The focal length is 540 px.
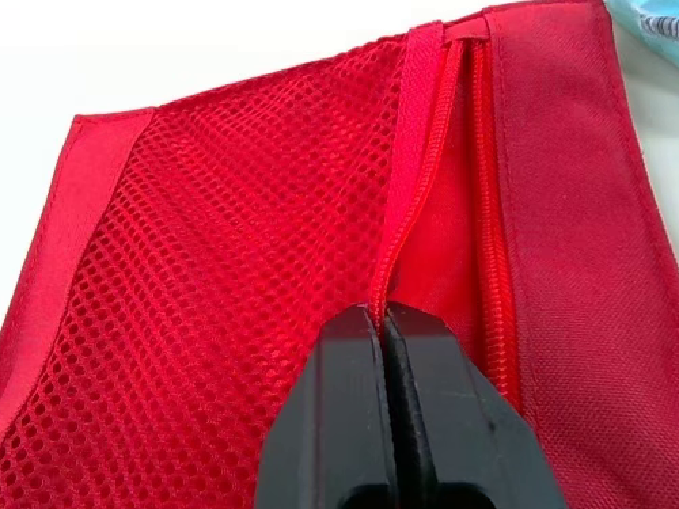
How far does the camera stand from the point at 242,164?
0.150 m

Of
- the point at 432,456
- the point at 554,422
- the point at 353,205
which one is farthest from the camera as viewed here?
the point at 353,205

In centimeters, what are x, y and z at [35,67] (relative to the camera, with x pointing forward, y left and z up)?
(26.9, 15.3, 9.5)

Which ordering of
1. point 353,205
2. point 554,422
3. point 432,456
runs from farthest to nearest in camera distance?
point 353,205 → point 554,422 → point 432,456

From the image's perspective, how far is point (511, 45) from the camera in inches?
5.35

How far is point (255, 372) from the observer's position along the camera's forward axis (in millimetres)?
112

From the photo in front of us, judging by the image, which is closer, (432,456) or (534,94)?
(432,456)

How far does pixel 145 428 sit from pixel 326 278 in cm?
5.0

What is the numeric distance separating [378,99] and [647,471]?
101 mm

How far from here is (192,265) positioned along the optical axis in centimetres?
13.4

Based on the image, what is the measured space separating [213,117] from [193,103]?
12 mm

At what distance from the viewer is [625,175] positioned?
0.379 ft

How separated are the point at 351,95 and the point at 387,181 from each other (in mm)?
36

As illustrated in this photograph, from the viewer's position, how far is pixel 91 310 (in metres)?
0.134

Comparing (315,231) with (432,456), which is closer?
(432,456)

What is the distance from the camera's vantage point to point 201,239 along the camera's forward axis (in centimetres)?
13.9

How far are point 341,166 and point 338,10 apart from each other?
98 millimetres

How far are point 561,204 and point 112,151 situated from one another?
138mm

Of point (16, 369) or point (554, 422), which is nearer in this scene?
point (554, 422)

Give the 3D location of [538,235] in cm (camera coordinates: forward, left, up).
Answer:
(11.0, -4.1, 0.4)

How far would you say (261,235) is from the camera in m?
0.133

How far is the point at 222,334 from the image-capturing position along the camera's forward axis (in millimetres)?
120

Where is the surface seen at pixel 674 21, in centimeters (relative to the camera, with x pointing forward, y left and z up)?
(13.6, -8.3, 5.8)
